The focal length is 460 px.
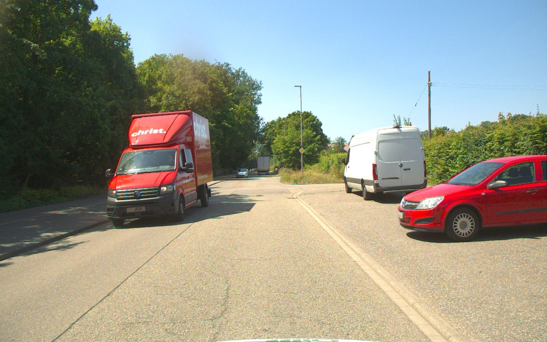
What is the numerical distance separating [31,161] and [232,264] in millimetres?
19276

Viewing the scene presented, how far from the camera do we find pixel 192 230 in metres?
11.1

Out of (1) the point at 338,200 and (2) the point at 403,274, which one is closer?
(2) the point at 403,274

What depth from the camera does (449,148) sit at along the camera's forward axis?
21.3 metres

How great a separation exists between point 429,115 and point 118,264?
3322 centimetres

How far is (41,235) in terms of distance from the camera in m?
11.1

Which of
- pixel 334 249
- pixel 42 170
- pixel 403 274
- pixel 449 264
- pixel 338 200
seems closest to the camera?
pixel 403 274

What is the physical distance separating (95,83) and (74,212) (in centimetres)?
1200

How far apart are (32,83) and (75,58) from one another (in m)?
2.92

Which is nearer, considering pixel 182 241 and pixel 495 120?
pixel 182 241

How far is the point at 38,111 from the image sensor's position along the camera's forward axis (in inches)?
861

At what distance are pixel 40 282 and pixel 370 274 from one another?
15.1 ft

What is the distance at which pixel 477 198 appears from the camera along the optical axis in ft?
28.0

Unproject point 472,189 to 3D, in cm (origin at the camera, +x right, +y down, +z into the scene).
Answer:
(345, 35, 817)

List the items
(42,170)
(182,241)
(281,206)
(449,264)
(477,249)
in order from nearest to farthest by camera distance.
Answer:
(449,264) → (477,249) → (182,241) → (281,206) → (42,170)

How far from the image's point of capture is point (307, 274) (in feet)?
21.5

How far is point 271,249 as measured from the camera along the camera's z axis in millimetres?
8421

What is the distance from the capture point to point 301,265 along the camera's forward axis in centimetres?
712

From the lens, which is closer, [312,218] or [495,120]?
[312,218]

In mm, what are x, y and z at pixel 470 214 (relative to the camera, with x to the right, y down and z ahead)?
(3575, 814, 8544)

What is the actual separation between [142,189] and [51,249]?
3.48 metres

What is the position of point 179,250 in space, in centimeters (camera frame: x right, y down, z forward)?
(-178, 142, 834)

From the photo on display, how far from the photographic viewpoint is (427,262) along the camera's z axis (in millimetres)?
6941
